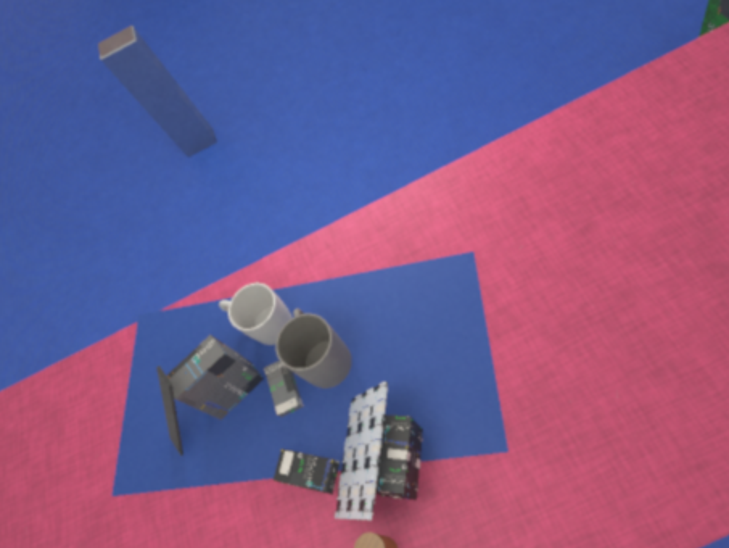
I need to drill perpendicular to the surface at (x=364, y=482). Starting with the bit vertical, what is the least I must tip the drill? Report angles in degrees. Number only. 53
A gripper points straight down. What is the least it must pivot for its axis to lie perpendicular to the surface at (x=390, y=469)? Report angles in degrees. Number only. 0
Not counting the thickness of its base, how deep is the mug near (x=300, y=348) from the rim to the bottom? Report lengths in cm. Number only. 10.8
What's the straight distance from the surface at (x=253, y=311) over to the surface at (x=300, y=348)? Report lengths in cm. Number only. 13.1
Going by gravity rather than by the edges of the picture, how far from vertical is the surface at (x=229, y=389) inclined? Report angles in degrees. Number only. 0
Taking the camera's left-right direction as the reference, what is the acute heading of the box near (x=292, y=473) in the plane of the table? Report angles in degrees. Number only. 13
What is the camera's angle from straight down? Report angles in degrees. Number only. 31
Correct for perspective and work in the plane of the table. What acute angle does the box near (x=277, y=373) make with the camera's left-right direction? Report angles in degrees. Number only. 69
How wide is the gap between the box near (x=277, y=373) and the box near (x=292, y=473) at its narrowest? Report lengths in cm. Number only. 5.8
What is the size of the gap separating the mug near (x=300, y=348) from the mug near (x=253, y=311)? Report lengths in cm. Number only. 3.3
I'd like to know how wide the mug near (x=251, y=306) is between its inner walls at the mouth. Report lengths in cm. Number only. 7.9
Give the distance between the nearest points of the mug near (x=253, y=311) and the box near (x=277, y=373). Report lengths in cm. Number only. 3.9
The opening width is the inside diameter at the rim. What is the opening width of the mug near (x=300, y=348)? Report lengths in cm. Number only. 8.5
